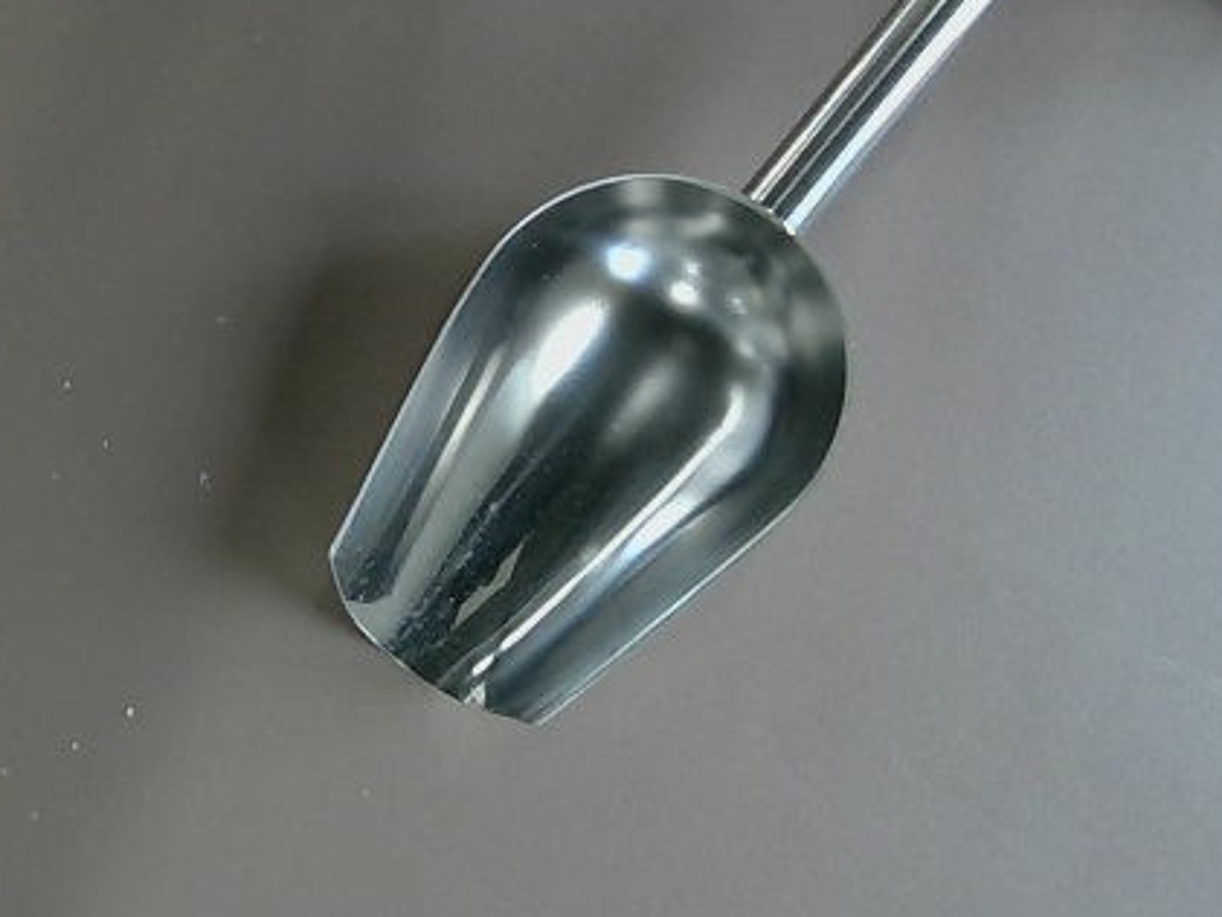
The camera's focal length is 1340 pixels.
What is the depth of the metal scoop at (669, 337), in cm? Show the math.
True size ≈ 19.3 cm
Endpoints: (437, 686), (868, 39)
Size in pixels = √((868 - 437)² + (686 - 39)²) = 777 px
Depth = focal length · true size / size in pixels = 1340 · 19.3 / 777 = 33.3 cm
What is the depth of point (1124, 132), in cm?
37.8
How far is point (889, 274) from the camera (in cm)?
37.1
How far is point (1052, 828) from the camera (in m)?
0.363
